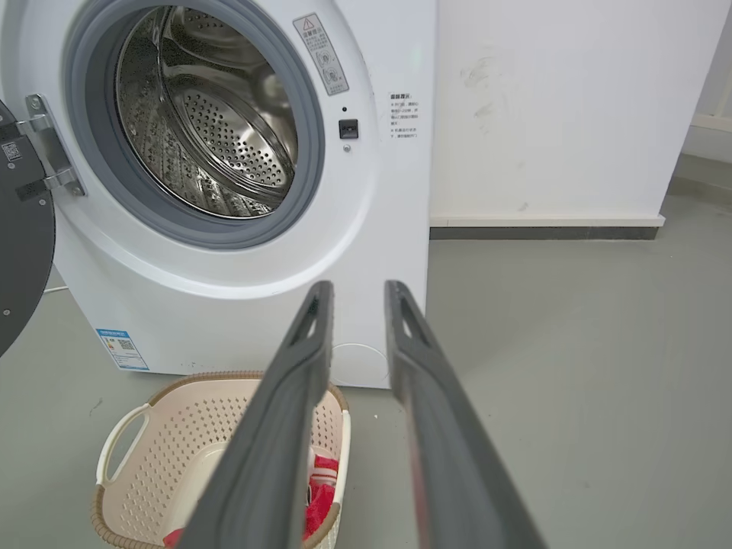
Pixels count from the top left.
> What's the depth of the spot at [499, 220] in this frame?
Its depth is about 110.9 cm.
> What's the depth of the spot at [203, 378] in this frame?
Its depth is about 57.6 cm.
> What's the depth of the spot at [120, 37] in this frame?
Its depth is about 45.2 cm.
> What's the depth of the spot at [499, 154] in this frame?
Its depth is about 101.1 cm.
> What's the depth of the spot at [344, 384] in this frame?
Its depth is about 69.8 cm.
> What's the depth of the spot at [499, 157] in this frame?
Its depth is about 101.6 cm.
